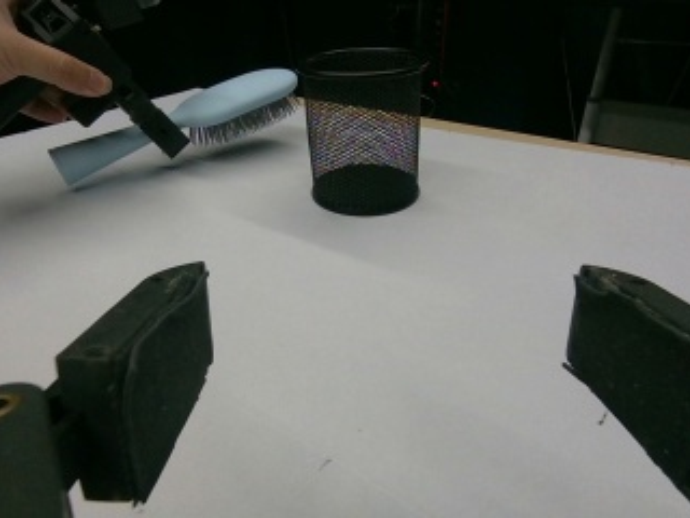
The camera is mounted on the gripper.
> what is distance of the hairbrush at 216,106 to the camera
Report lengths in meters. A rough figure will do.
0.40 meters
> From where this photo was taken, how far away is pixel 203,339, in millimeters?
91 millimeters
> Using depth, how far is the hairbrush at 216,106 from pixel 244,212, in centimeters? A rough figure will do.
12 centimeters
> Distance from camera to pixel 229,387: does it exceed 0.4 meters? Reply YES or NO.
NO
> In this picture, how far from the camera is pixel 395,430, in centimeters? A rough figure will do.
19 centimeters
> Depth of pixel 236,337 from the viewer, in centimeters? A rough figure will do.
23 centimeters
